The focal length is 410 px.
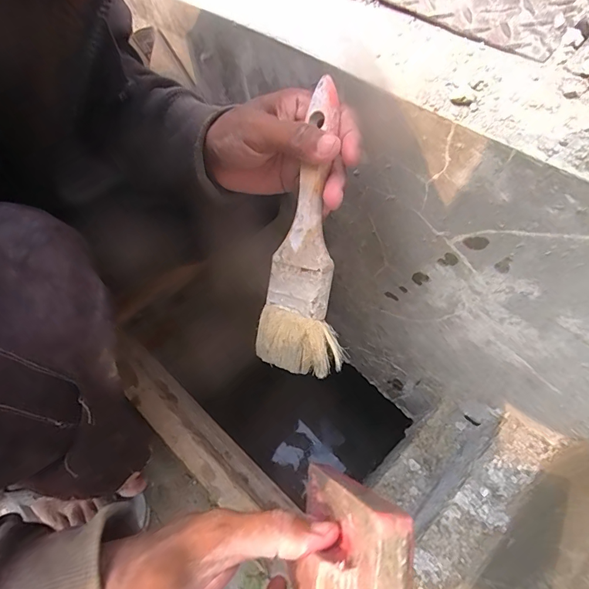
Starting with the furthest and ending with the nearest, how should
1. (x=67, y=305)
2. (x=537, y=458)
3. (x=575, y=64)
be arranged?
(x=537, y=458)
(x=575, y=64)
(x=67, y=305)

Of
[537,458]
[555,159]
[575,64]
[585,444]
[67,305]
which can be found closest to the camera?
[67,305]

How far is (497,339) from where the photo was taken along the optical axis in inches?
14.55

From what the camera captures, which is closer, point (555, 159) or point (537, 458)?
point (555, 159)

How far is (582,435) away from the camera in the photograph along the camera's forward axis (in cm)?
36.6

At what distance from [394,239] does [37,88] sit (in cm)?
31.1

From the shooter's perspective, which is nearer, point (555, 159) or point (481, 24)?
point (555, 159)

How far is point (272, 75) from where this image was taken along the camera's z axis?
1.184 feet

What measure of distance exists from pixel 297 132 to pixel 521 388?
0.32m

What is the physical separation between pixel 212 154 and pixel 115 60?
3.64 inches

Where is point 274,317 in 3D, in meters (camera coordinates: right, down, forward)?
(-0.014, 0.016, 0.287)

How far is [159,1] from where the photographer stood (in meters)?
0.41

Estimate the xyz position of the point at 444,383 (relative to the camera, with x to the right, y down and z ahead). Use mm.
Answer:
(189, 112, 508)

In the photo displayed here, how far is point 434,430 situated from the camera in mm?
518

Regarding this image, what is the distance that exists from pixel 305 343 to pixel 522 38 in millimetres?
262

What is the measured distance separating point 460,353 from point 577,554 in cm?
19.0

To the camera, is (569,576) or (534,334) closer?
(569,576)

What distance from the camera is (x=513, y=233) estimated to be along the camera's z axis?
0.28 m

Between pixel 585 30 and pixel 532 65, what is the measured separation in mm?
42

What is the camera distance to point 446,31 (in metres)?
0.30

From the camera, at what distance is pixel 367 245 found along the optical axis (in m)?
0.43

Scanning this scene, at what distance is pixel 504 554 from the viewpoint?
0.36m

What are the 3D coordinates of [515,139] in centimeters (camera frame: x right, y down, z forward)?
(13.1, -9.2, 24.1)
